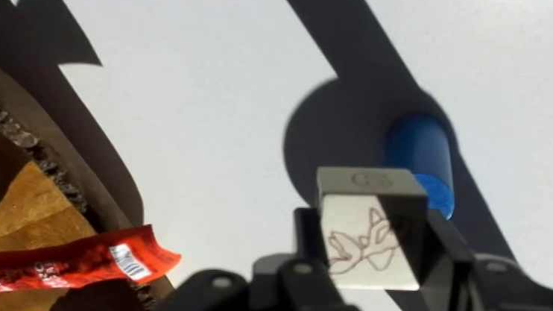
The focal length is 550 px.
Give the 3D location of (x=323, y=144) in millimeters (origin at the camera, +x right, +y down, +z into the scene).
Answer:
(24, -6, 286)

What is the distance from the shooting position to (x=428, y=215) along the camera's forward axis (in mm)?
159

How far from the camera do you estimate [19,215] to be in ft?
1.09

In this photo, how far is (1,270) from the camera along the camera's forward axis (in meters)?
0.31

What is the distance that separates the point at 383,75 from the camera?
0.26 m

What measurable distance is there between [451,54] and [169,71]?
0.14 metres

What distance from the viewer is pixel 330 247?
6.22 inches

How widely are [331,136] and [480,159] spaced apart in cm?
7.4

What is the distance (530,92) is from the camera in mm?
253

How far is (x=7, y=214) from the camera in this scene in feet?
1.09

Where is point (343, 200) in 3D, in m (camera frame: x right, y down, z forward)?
(0.019, 0.013, 0.156)

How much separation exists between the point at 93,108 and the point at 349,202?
7.79 inches

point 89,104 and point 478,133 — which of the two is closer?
point 478,133

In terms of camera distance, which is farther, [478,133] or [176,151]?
[176,151]

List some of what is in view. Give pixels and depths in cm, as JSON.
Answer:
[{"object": "pale square block", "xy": [367, 239], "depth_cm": 15.8}]

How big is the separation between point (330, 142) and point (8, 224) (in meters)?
0.21

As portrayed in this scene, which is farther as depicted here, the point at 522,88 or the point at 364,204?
the point at 522,88

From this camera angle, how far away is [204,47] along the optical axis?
0.28 meters
